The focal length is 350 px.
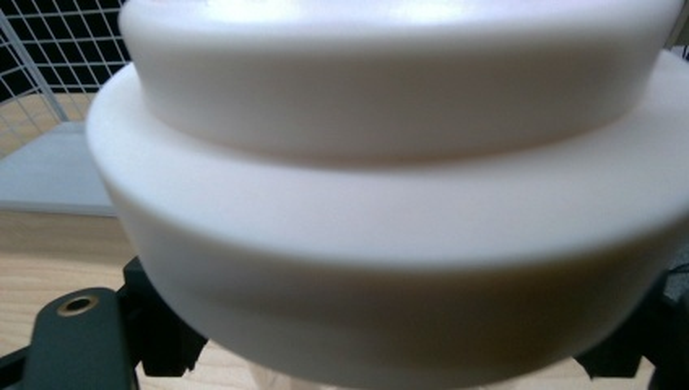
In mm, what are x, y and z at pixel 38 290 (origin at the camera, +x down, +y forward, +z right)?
(70, 258, -224)

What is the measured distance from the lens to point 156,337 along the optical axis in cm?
8.2

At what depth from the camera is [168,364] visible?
0.08m

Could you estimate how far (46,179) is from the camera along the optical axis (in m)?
0.35

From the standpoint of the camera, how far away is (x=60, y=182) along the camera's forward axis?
1.133 feet

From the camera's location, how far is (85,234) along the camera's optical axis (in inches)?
11.82

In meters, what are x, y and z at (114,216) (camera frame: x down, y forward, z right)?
(0.020, 0.314, -0.205)

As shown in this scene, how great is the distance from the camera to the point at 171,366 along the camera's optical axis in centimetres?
8.4

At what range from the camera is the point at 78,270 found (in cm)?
26.9

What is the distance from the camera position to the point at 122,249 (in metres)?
0.28

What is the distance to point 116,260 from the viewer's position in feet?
0.89
